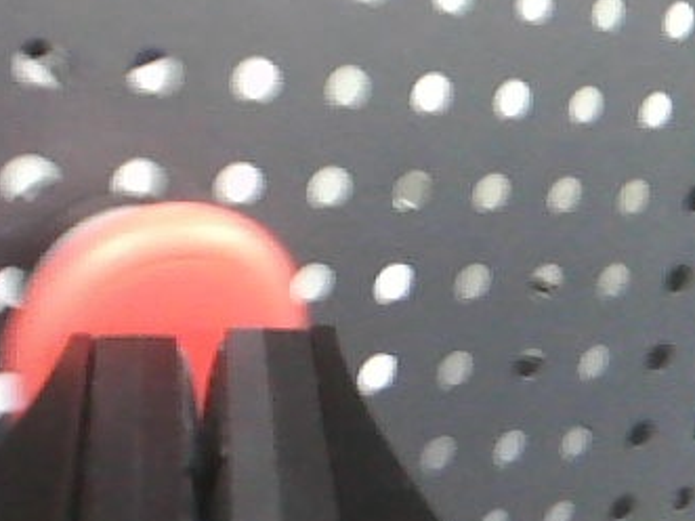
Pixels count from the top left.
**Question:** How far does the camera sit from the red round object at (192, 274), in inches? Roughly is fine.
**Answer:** 5

